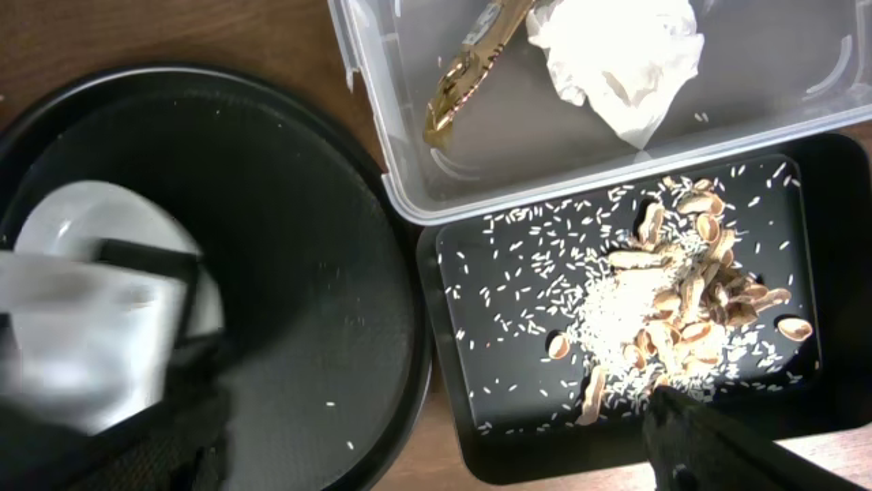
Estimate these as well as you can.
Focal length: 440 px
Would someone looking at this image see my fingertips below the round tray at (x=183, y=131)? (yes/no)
Yes.

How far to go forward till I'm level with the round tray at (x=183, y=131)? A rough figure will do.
About 0.25 m.

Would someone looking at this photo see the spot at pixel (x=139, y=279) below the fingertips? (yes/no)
No.

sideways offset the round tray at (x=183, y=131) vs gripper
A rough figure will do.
0.18 m left or so.

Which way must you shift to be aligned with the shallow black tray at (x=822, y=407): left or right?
Pretty sure it's right.

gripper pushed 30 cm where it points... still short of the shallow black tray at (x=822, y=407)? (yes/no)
no

